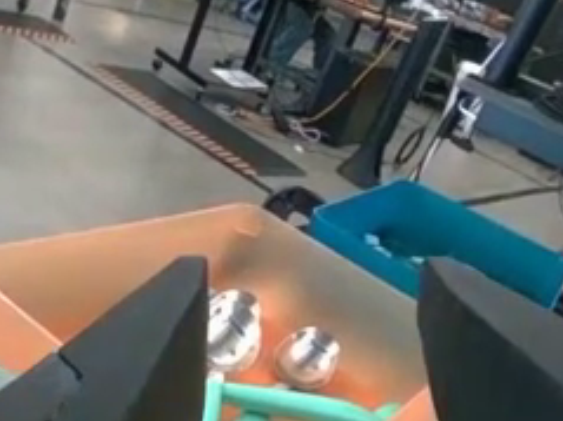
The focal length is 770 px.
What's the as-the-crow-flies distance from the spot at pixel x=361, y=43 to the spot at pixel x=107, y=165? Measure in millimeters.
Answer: approx 2375 mm
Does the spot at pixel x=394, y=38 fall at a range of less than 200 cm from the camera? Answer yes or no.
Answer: No
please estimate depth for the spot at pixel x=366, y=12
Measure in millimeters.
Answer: Roughly 4751 mm.
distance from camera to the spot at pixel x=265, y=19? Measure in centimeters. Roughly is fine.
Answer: About 514 cm from the camera.
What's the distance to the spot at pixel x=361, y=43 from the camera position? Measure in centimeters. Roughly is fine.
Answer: Depth: 500 cm.
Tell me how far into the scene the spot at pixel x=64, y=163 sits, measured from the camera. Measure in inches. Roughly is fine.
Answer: It's about 120 in away.
